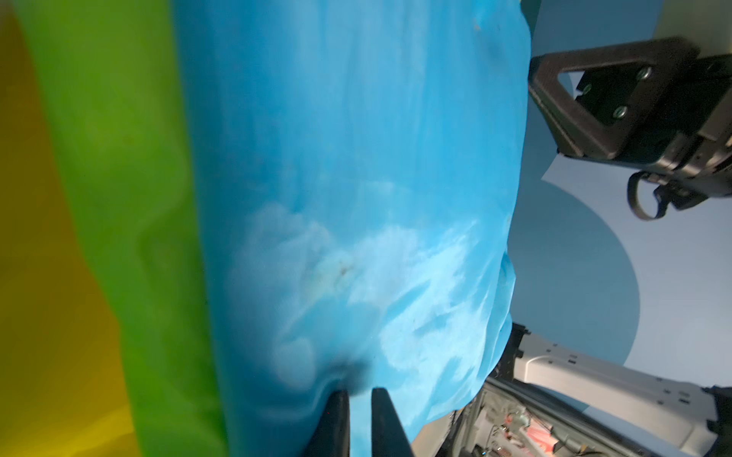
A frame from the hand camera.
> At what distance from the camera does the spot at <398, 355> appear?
10.7 centimetres.
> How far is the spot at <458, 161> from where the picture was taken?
8.5 centimetres.
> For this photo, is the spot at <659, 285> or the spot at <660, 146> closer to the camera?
The spot at <660, 146>.
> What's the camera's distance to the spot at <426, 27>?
6.1 centimetres.
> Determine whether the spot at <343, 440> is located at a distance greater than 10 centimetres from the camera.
Nope.
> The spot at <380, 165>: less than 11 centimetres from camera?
Yep.
